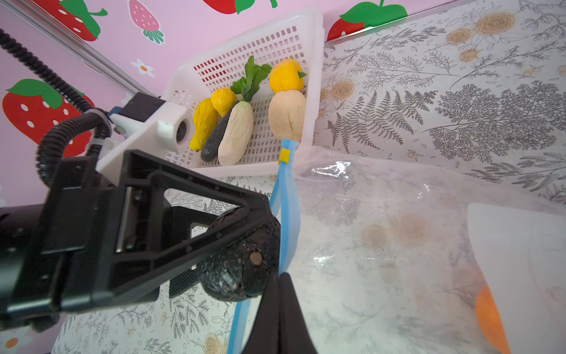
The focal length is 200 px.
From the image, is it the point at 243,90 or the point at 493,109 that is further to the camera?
the point at 243,90

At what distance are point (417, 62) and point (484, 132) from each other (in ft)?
0.461

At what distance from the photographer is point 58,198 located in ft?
0.289

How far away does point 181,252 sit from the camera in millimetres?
99

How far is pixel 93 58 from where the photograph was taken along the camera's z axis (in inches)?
22.83

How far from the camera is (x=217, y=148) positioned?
16.42 inches

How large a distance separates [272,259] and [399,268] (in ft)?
0.636

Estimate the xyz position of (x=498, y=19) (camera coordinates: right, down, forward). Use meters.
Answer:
(0.312, -0.204, 0.283)

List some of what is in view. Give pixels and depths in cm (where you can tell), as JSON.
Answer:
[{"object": "white mesh basket", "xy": [315, 61]}, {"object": "zipper", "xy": [289, 208]}, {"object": "white radish", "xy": [236, 131], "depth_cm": 37.8}]

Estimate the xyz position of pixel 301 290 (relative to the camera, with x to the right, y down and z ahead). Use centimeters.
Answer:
(3.0, 15.0, 27.0)

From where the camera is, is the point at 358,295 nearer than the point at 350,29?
Yes

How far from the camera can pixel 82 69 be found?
0.575 meters

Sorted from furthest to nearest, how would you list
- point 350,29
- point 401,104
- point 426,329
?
point 350,29 → point 401,104 → point 426,329

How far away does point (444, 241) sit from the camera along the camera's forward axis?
22.3 centimetres

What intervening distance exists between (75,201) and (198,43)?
540 millimetres

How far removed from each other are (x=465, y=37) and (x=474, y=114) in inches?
4.97

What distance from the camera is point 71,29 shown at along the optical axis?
52.4cm

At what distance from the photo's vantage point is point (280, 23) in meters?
0.336
